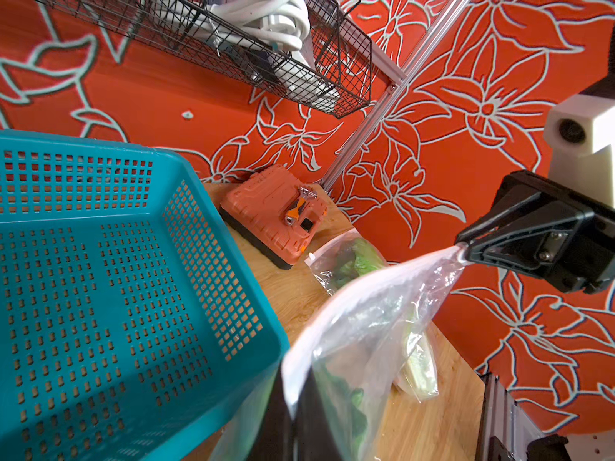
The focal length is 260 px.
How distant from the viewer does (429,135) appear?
765 mm

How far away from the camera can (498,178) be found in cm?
68.5

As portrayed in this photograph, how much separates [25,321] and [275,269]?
1.152 feet

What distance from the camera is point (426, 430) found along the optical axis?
1.578 feet

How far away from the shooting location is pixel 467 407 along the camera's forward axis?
23.19 inches

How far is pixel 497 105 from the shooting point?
66.7 centimetres

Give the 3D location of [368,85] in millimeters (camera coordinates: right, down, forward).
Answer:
(168, -380, 722)

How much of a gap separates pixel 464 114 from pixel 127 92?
2.546 feet

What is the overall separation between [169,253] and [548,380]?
91.1cm

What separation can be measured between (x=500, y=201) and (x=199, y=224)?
14.58 inches

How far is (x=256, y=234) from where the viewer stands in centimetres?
50.4

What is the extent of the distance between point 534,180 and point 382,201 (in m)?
0.61

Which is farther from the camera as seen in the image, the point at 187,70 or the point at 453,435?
the point at 453,435

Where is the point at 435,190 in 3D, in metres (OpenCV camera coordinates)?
(0.371, -0.110, 0.775)

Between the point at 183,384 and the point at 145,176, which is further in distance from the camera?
the point at 145,176

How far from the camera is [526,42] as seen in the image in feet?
2.04

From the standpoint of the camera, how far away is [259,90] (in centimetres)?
51.7

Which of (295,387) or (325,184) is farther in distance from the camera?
(325,184)

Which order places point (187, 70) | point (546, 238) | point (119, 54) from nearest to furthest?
point (546, 238)
point (119, 54)
point (187, 70)

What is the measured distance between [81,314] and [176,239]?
0.485ft

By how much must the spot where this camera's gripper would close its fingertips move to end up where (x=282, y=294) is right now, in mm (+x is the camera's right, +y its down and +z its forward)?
(-43, 65, 393)

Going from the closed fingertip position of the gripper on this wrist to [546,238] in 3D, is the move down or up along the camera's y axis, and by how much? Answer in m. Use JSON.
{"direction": "up", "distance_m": 0.042}

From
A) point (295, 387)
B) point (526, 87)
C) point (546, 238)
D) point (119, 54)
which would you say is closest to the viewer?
point (295, 387)

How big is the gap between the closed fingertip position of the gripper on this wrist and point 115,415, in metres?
0.28

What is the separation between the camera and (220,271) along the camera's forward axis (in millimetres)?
352

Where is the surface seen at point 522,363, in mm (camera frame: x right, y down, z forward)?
(551, 320, 703)

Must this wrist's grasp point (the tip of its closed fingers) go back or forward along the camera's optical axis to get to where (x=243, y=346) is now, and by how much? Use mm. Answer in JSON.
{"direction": "forward", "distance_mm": 230}
